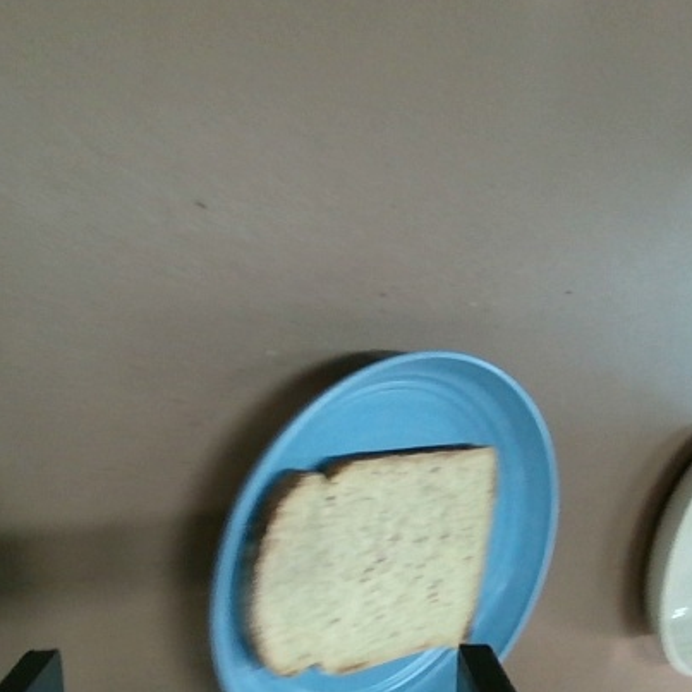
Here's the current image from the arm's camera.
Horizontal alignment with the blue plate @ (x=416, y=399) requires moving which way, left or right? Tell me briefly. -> The blue plate @ (x=416, y=399) is positioned to the gripper's right.
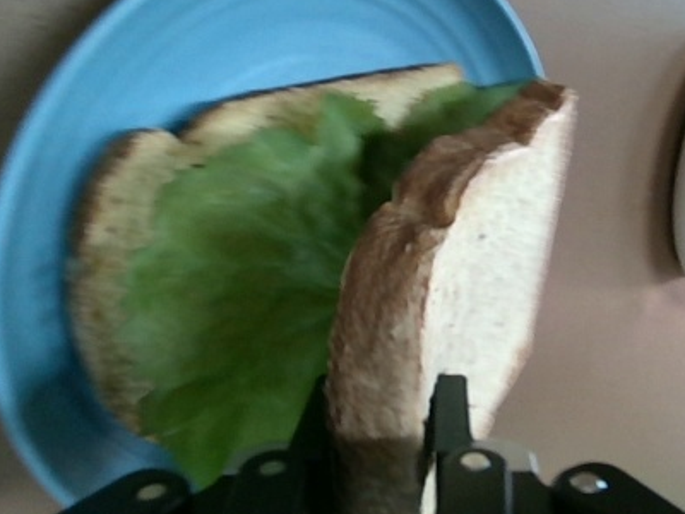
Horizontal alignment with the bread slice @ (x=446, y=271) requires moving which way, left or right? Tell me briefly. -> The bread slice @ (x=446, y=271) is positioned to the gripper's right.
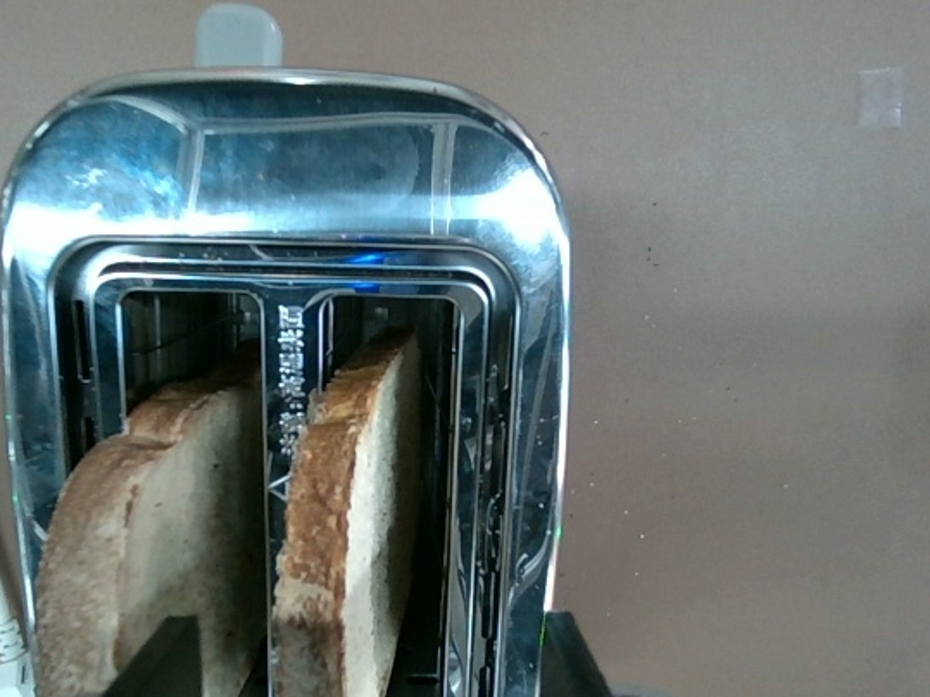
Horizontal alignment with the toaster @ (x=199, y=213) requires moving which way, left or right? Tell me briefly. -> The toaster @ (x=199, y=213) is positioned to the gripper's left.
